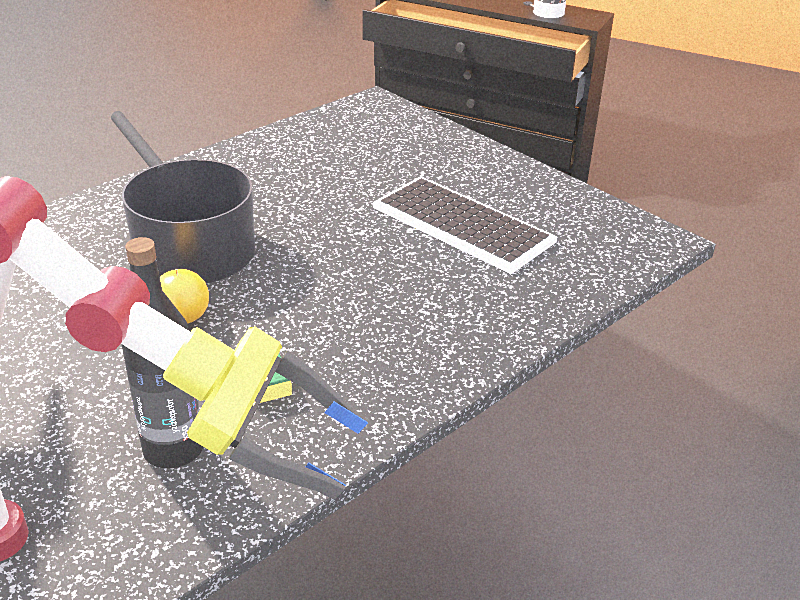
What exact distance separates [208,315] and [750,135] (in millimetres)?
2537

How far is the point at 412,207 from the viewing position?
164.1 centimetres

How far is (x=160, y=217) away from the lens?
1.584 metres

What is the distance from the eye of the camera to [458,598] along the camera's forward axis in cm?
174.7

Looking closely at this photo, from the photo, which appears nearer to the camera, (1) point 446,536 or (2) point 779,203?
(1) point 446,536

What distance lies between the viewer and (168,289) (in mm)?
1340

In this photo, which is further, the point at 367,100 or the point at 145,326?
the point at 367,100

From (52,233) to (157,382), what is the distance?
0.317m

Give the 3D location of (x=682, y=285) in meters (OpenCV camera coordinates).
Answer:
(0.773, -0.040, 2.581)

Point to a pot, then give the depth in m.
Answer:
(190, 200), 1.596 m

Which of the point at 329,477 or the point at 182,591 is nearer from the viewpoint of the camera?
the point at 329,477

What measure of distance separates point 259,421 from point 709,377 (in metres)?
1.398

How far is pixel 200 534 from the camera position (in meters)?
1.075

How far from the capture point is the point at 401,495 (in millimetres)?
1946

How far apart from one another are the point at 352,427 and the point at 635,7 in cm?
351.3

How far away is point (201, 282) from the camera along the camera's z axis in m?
1.367

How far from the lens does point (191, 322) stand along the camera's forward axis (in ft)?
4.565

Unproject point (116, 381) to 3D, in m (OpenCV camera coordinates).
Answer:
(-0.385, 0.111, 1.283)
